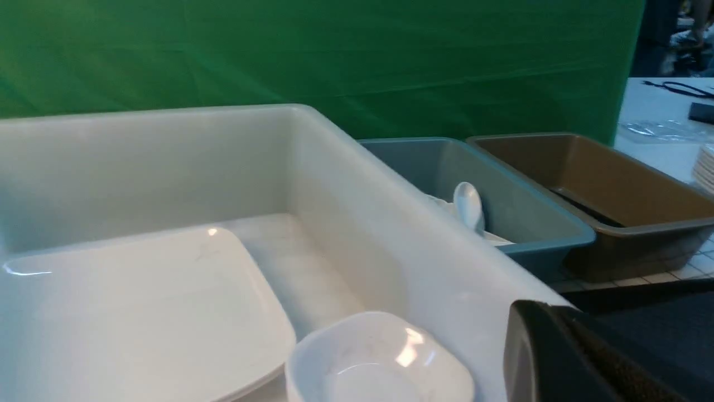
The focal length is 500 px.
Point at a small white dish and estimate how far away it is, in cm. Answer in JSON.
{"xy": [370, 359], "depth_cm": 41.8}
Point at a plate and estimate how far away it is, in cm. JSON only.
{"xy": [145, 319], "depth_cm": 46.8}
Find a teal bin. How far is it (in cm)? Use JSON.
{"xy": [437, 162], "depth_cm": 74.5}
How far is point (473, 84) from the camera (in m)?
0.74
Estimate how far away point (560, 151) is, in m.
0.82
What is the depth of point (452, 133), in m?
0.77
